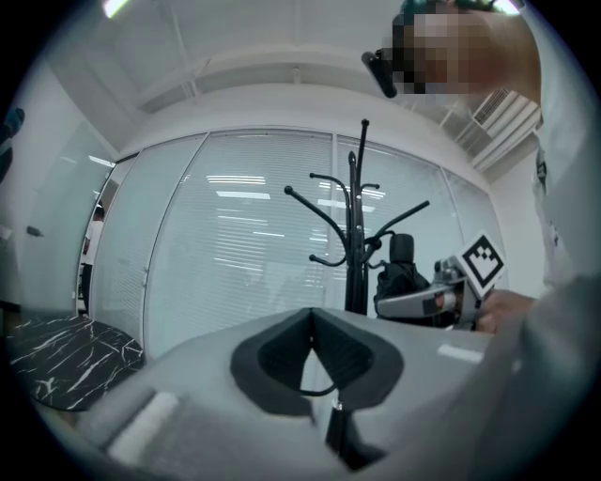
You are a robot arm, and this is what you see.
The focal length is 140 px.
the spot at x=206, y=245 z-depth: 72.0 cm
depth to the spot at x=194, y=327: 56.8 cm
camera-nearest of the spot at x=189, y=135 and the spot at x=317, y=247: the spot at x=317, y=247
